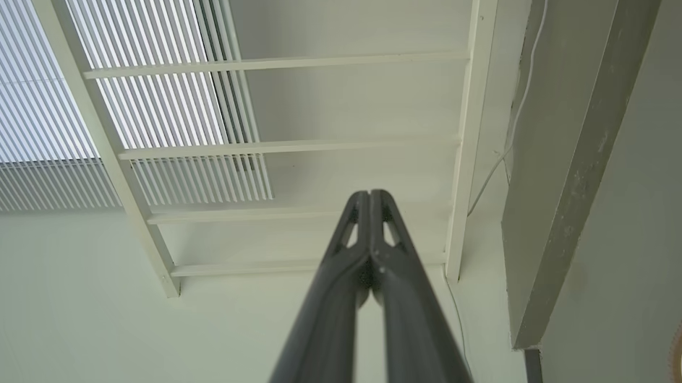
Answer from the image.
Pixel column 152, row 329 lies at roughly 1.11 m from the camera.
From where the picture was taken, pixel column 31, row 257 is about 1.18 m away.
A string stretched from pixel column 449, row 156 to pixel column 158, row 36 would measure 0.84 m.
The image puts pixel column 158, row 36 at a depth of 0.78 m.
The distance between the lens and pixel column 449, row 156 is 1.10 m.
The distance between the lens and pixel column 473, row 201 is 1.09 m.
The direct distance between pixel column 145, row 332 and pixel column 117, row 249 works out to 0.28 m.
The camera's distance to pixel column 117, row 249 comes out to 1.17 m.
